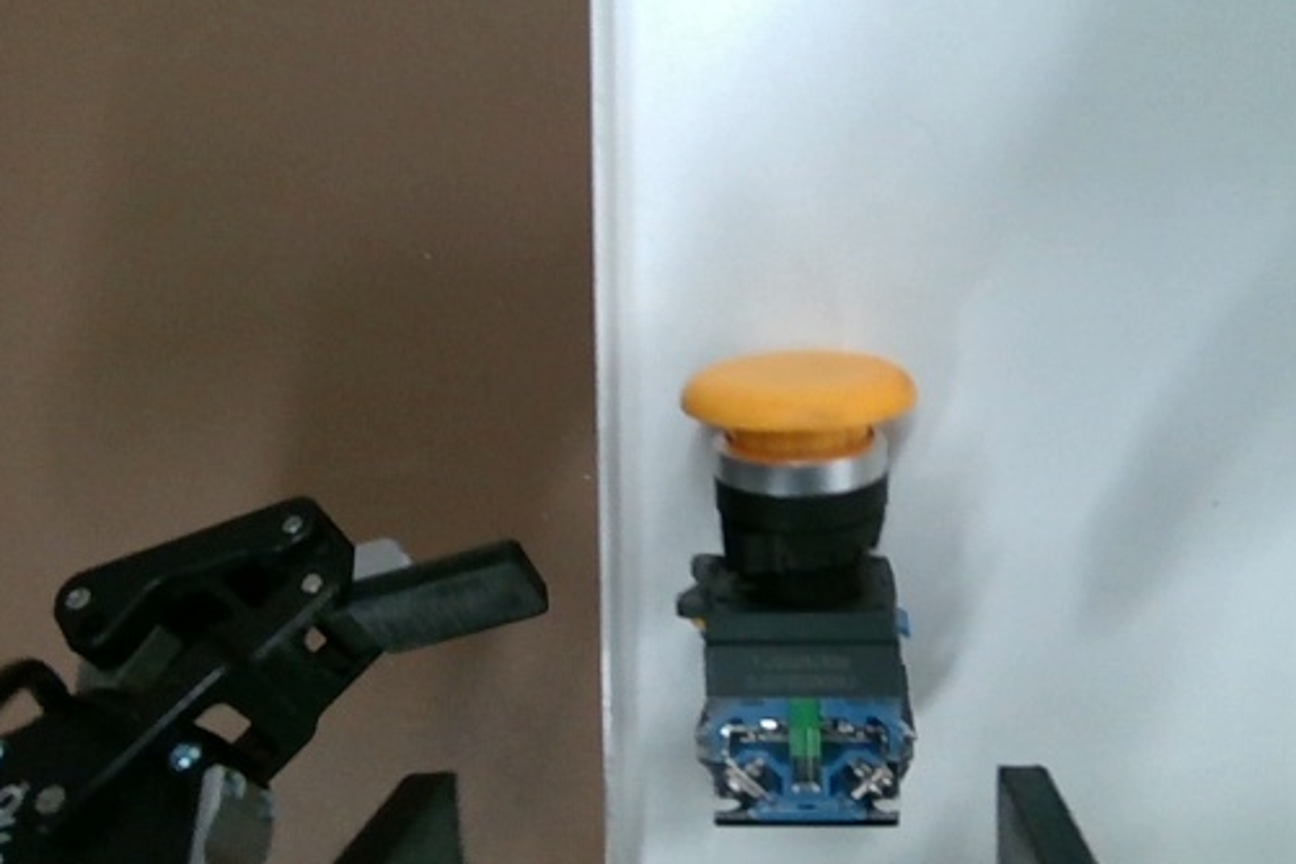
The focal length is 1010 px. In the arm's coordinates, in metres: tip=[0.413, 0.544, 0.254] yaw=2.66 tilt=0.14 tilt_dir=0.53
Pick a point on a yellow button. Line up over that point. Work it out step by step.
Yellow button: pixel (795, 580)
Going straight down, the gripper lands at: (780, 561)
Error right in the picture: about 0.004 m
Error up in the picture: about -0.006 m
Picture right, in the arm's axes = (cos(yaw), sin(yaw)) = (cos(2.66), sin(2.66)) = (-0.886, 0.463)
Picture up, in the arm's axes = (-sin(yaw), cos(yaw)) = (-0.463, -0.886)
Move = error right * picture right + error up * picture up = 0.004 * (-0.886, 0.463) + (-0.006) * (-0.463, -0.886) = (-0.001, 0.007) m
Goal = tip + move = (0.413, 0.544) + (-0.001, 0.007) = (0.412, 0.551) m
Distance to move = sqrt((-0.001)^2 + 0.007^2) = 0.007 m
Lined up to begin with (within 0.02 m)? 0.007 < 0.02, so yes
